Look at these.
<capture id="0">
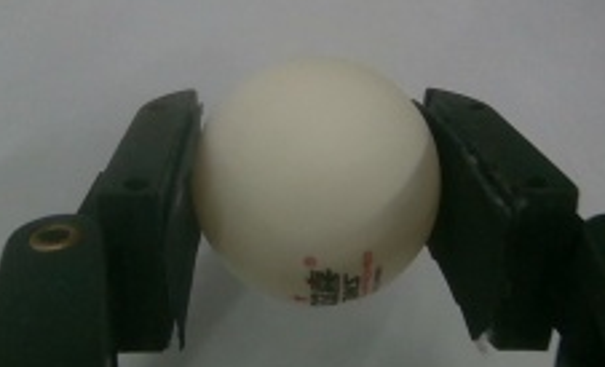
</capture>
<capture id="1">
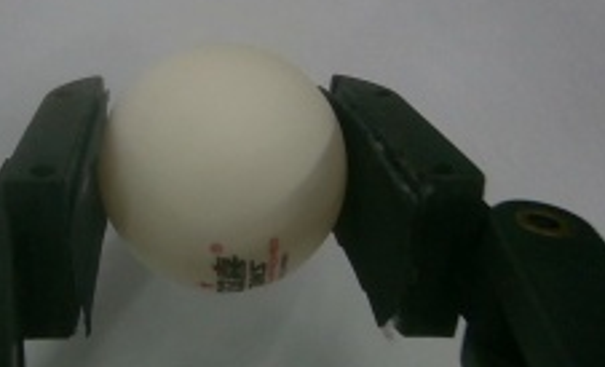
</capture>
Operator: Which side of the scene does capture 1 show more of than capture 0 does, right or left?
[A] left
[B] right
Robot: [B]
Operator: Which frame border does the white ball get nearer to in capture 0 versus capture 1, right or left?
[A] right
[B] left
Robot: [A]
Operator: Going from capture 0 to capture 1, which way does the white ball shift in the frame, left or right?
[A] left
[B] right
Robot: [A]
